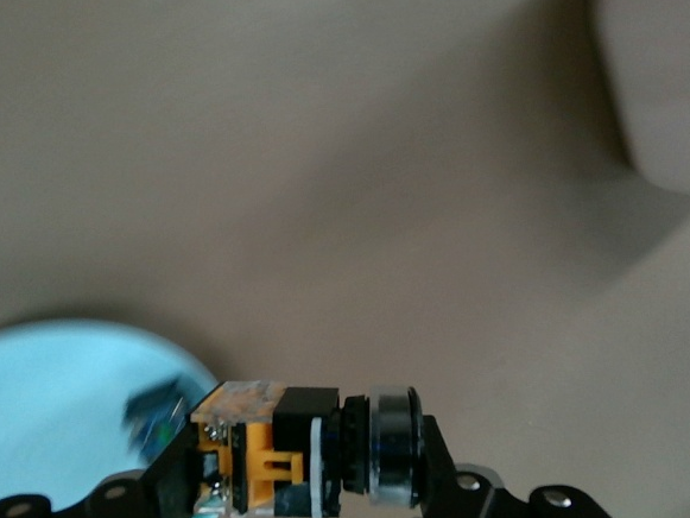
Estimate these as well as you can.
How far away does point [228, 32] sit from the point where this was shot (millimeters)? The depth is 247 millimeters.
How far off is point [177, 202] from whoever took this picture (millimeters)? About 258 millimeters.
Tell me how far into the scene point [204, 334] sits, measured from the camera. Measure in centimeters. Roughly 28.2 centimeters.
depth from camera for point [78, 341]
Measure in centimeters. Maybe 25.1 centimeters.
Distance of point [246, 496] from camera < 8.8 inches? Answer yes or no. yes
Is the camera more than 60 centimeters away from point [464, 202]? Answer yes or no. no
